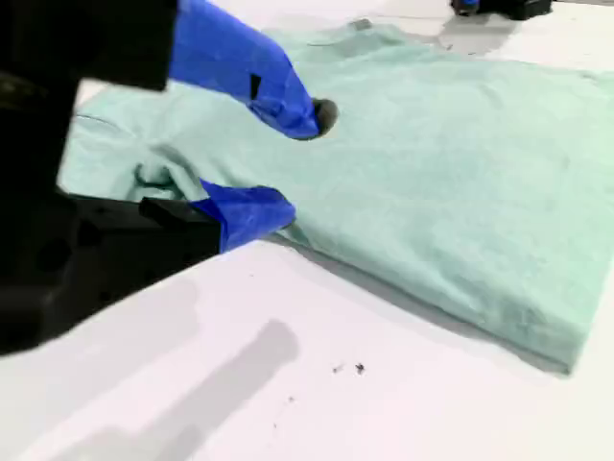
Question: distance camera pixel [531, 397]
[cm] Digits only.
Answer: 13.3

